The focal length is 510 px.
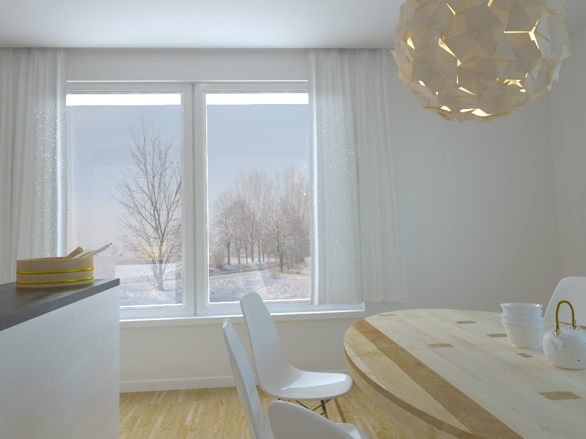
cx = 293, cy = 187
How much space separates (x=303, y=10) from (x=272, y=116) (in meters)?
1.06

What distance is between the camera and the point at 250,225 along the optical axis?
4.20m

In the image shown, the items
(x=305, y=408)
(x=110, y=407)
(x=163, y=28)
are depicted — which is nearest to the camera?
(x=305, y=408)

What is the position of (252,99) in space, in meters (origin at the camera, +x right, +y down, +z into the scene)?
(-0.35, -0.75, 4.29)

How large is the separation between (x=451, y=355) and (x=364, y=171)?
2433 mm

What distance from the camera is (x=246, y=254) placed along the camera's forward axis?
13.7ft

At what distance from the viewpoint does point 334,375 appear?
8.27ft

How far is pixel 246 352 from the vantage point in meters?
4.01

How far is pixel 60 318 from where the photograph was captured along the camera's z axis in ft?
6.73

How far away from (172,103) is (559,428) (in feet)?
12.1

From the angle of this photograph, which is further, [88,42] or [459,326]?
[88,42]

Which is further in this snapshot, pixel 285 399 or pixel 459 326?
pixel 459 326

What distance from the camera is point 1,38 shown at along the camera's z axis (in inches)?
149

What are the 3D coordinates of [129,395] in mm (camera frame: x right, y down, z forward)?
(-1238, 1570, 3825)

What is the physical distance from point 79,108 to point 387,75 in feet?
8.41

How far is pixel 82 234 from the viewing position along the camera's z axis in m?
4.08

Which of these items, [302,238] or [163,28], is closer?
[163,28]

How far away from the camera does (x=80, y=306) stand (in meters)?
2.30

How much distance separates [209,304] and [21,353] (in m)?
2.44

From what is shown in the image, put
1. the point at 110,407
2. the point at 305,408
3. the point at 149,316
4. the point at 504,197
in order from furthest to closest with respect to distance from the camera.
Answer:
the point at 504,197 > the point at 149,316 > the point at 110,407 > the point at 305,408

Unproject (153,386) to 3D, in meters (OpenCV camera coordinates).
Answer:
(-1.08, 1.54, 3.92)

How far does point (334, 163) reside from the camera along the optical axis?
13.5 feet

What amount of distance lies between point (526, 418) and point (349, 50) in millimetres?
3510
